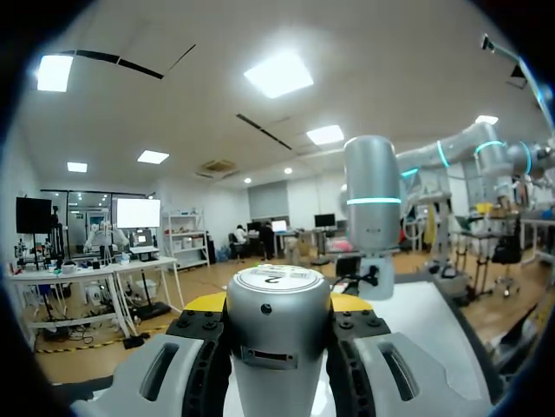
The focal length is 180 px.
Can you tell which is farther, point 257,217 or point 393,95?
point 257,217

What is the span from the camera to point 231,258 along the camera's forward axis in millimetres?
5727

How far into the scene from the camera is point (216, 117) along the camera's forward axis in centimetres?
229.6

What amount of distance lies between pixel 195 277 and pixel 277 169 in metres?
3.404

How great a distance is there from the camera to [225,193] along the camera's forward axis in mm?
5958

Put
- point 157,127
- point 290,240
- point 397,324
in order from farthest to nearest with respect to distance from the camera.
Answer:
point 290,240, point 157,127, point 397,324

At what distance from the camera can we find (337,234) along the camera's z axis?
5.092 meters

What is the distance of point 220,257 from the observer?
543.3 centimetres

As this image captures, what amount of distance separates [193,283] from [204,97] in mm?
3192

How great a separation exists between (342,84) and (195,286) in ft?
13.018

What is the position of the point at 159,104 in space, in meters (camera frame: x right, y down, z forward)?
(-1.585, -1.424, 1.658)

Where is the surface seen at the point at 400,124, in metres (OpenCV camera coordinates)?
(2.206, -1.683, 2.604)

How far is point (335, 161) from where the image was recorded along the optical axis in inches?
176.78

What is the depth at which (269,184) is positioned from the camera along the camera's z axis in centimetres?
608.4

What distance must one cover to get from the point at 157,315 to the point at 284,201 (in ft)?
15.900

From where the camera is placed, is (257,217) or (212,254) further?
(257,217)

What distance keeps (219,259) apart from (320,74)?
536.3 cm

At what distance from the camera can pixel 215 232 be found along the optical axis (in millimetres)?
5505

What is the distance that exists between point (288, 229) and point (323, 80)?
4.638m

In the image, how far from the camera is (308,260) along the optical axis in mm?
3878

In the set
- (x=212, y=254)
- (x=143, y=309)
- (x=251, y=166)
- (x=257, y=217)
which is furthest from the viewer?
(x=257, y=217)

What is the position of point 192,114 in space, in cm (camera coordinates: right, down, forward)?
(-126.1, -141.4, 208.0)

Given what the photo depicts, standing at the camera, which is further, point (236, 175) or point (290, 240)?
point (236, 175)
